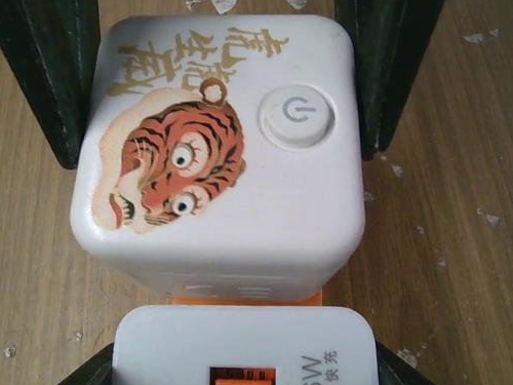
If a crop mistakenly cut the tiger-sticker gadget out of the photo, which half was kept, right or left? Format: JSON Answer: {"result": "right"}
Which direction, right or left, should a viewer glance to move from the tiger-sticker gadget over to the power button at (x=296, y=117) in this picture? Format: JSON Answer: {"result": "right"}
